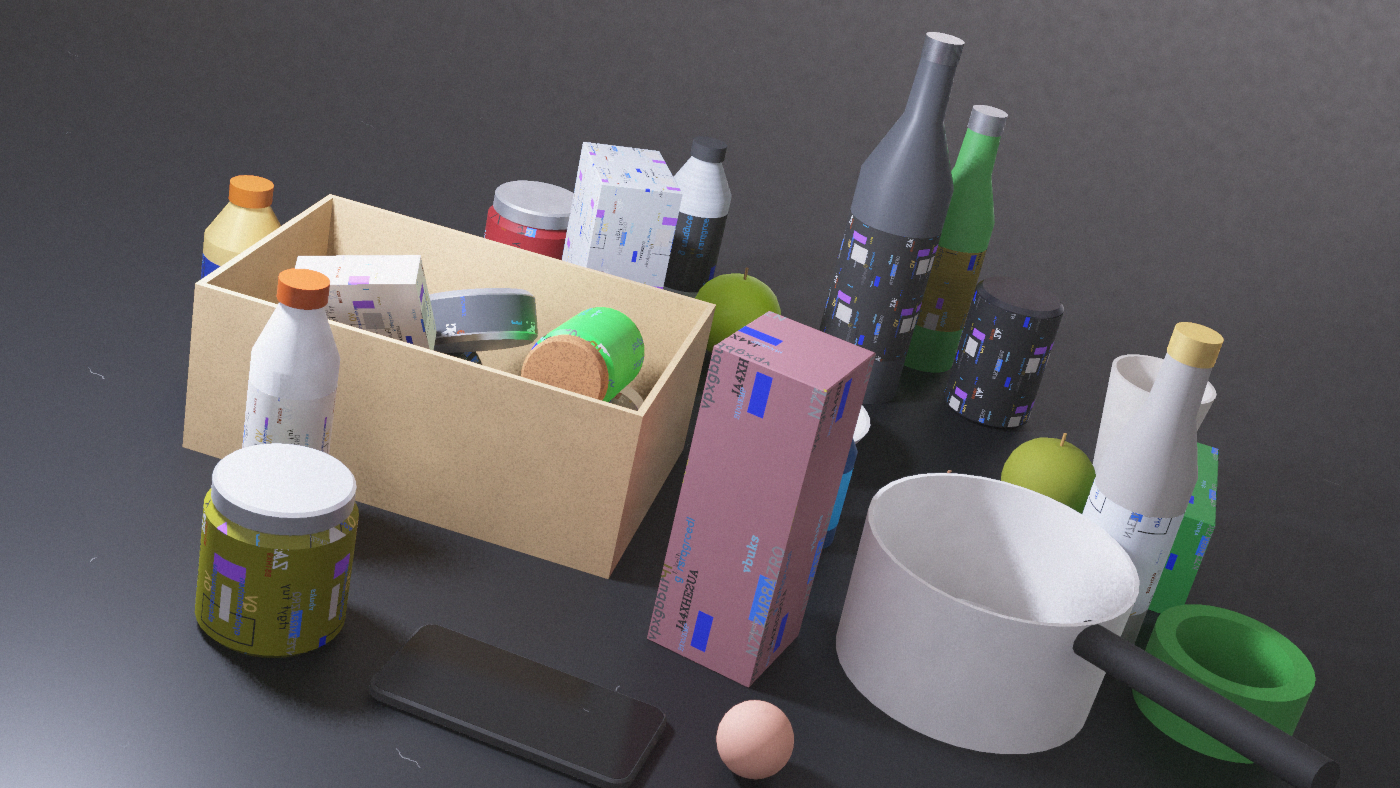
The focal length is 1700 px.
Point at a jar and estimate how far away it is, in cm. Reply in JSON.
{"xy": [276, 550], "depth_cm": 91.1}
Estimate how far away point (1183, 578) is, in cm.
117.9
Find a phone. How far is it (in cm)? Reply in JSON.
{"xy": [520, 706], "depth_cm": 94.3}
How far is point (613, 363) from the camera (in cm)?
111.4
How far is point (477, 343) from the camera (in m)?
1.16
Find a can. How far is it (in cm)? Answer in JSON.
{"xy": [483, 319], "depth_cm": 113.8}
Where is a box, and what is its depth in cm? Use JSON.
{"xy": [758, 494], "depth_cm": 96.9}
